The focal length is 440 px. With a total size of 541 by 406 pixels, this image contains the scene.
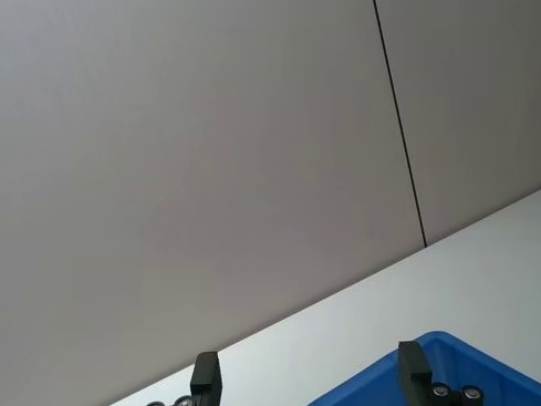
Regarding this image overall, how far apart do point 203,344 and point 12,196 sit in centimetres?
28.5

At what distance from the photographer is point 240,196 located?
0.556 m

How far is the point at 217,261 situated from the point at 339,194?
0.190m

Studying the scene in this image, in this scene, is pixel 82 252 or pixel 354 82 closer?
pixel 82 252

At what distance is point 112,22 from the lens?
18.81 inches

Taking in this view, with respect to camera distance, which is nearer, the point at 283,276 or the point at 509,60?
the point at 283,276

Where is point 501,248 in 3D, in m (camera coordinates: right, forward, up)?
(0.322, 0.592, -0.063)

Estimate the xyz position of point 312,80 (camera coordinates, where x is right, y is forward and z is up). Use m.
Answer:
(0.055, 0.566, 0.158)

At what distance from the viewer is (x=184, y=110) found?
0.517 metres

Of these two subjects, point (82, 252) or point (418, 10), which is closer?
point (82, 252)

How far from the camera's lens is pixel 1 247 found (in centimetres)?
47.1

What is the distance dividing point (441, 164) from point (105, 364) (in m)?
0.543

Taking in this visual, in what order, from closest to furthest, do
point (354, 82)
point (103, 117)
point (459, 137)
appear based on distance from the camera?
point (103, 117)
point (354, 82)
point (459, 137)

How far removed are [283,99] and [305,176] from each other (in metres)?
0.105

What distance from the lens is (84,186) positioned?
1.613 ft

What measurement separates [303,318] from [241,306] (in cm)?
8.5

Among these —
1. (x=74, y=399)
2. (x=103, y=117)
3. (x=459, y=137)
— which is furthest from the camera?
(x=459, y=137)

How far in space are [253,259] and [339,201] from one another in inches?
5.64

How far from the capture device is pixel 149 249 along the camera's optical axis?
52.6 cm

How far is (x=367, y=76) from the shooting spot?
0.592m

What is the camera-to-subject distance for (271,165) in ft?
1.852

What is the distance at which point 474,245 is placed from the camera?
62.6cm

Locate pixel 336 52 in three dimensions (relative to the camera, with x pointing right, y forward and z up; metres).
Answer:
(0.087, 0.572, 0.197)
